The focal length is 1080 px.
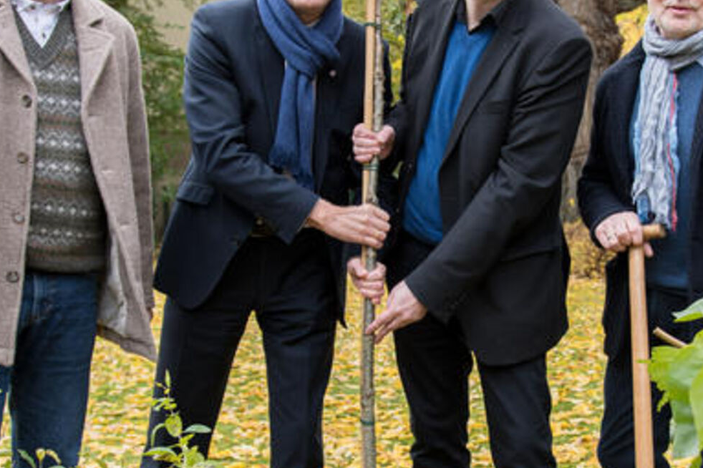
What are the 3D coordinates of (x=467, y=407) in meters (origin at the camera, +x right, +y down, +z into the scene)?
(0.38, 0.57, 3.50)

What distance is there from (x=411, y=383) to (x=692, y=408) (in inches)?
93.3

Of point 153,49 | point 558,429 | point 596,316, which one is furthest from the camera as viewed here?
point 153,49

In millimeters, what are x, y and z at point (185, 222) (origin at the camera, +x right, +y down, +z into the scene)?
(-517, -35, 3448)

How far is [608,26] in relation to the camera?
13445mm

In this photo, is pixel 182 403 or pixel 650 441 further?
pixel 182 403

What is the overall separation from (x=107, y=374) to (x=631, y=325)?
7265 mm

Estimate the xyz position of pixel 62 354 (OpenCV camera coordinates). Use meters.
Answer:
(-0.87, 0.37, 3.33)

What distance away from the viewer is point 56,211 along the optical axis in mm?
3302

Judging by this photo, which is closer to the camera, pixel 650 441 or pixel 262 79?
pixel 650 441

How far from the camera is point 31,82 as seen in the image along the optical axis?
3.24 m

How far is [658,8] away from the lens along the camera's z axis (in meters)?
3.20

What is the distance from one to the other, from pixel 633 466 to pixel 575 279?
38.8ft

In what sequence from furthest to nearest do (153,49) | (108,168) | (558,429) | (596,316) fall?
(153,49), (596,316), (558,429), (108,168)

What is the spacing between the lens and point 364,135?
329 cm

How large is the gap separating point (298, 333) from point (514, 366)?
703 millimetres

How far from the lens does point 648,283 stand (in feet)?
10.5

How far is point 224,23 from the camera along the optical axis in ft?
11.3

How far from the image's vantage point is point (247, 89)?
3.41 metres

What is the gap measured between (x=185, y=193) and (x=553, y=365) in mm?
6373

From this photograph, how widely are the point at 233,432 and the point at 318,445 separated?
385 centimetres

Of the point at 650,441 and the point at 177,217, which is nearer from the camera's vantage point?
the point at 650,441

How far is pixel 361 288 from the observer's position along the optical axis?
3327 millimetres
